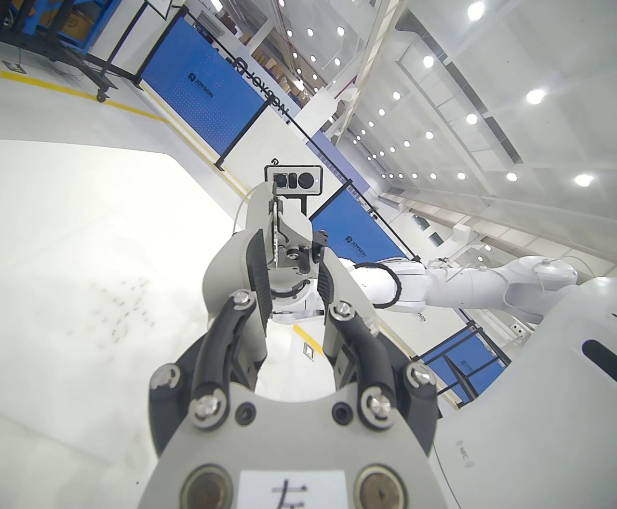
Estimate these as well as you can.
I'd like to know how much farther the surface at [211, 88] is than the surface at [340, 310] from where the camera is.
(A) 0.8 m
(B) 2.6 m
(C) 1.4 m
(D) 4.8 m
B
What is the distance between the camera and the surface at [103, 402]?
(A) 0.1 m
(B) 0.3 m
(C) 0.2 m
C
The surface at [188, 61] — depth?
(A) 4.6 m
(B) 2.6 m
B
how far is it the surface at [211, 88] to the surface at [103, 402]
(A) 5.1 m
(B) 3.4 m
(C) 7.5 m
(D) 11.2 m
B
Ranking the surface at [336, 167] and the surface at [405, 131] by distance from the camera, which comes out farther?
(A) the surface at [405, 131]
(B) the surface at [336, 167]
A
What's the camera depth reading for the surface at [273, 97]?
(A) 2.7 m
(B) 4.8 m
A
